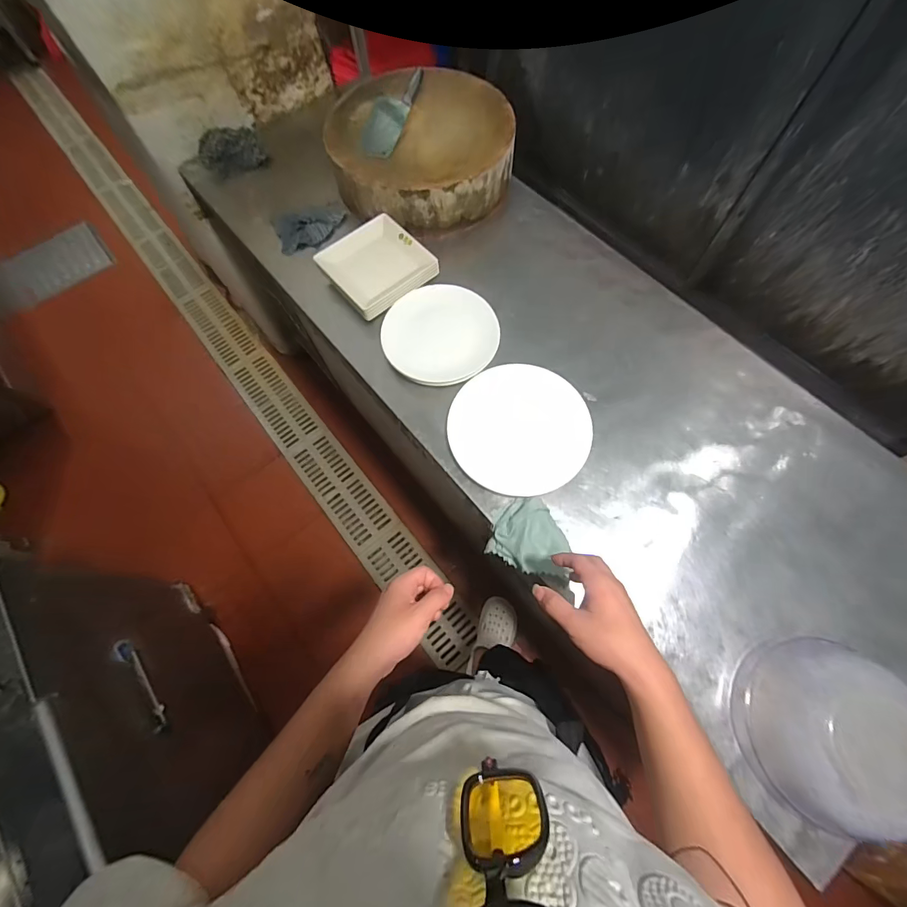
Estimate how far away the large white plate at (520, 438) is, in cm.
72.7
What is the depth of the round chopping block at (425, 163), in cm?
94.7
